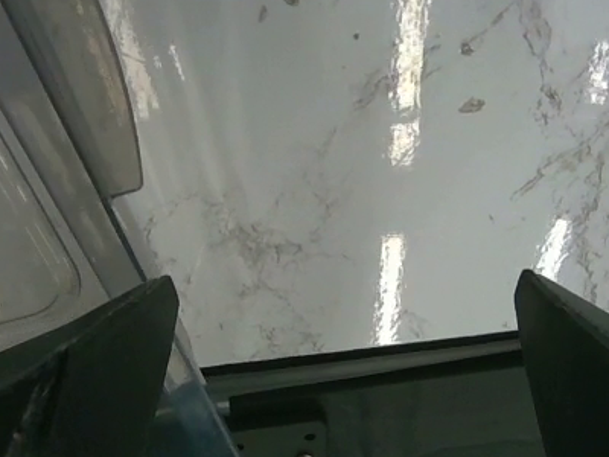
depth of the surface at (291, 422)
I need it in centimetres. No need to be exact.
approximately 34 cm

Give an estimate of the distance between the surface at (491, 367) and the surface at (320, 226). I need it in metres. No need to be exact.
approximately 0.15 m

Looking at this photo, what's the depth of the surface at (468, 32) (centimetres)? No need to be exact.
approximately 22 cm

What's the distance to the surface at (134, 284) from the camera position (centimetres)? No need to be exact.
approximately 27 cm

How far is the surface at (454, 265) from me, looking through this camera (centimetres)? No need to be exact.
approximately 29 cm

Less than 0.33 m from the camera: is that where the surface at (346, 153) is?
yes

